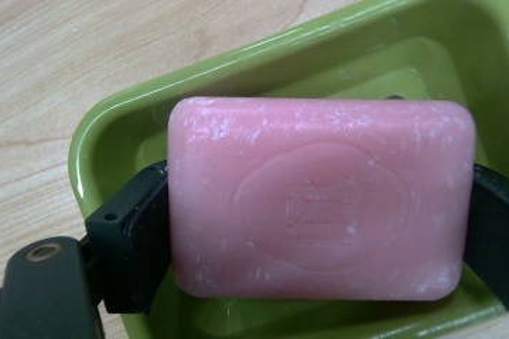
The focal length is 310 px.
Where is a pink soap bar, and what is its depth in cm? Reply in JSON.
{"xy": [320, 185], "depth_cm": 6.8}
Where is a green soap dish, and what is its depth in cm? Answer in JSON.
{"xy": [416, 50], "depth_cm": 9.6}
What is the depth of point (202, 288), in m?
0.075
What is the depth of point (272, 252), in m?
0.072
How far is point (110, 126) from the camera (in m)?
0.082
